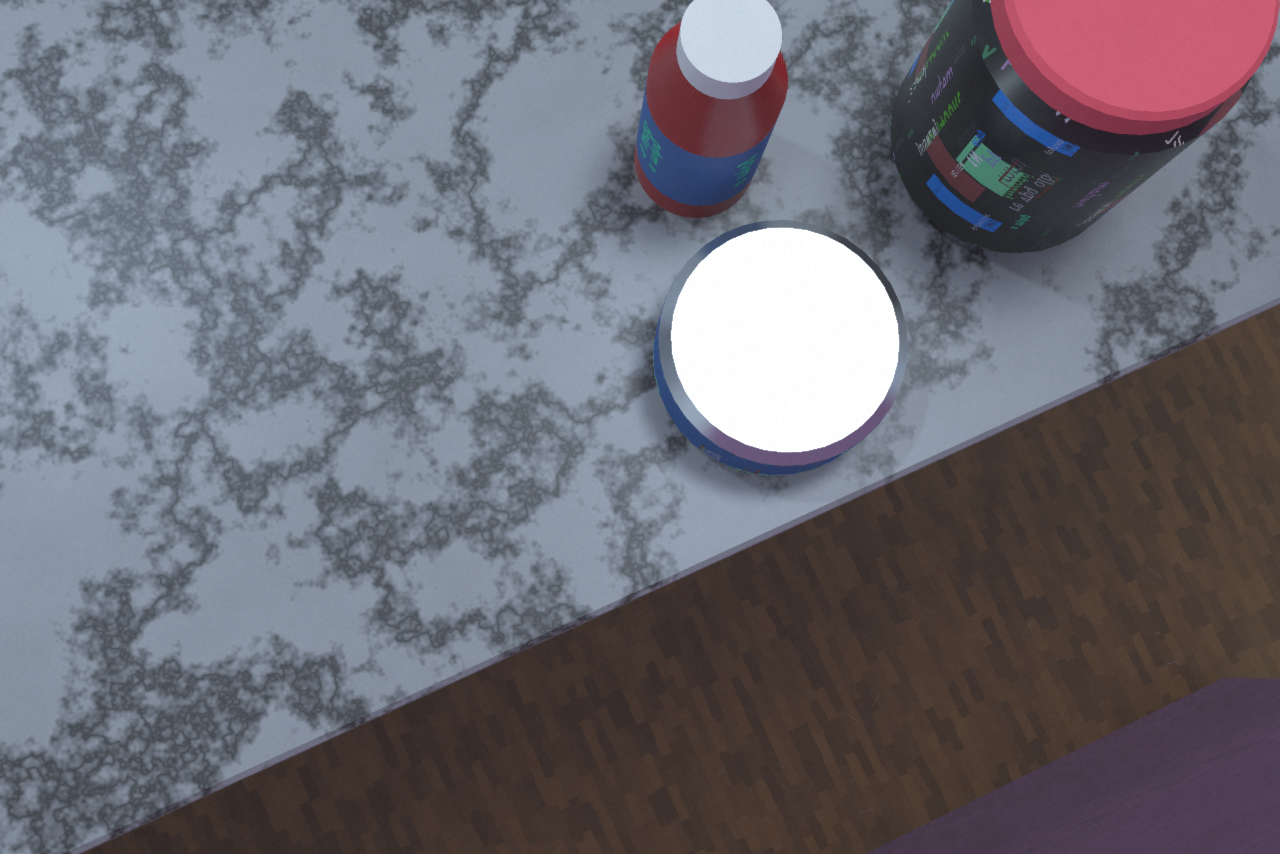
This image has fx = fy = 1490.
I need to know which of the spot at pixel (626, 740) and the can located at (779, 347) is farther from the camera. The spot at pixel (626, 740).
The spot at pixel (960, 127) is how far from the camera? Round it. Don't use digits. Nineteen inches.
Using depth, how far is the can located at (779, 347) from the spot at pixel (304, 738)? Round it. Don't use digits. Eight inches.
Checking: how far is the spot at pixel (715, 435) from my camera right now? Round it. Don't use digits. Twenty inches.
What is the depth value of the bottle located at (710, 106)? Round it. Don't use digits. Eighteen inches.
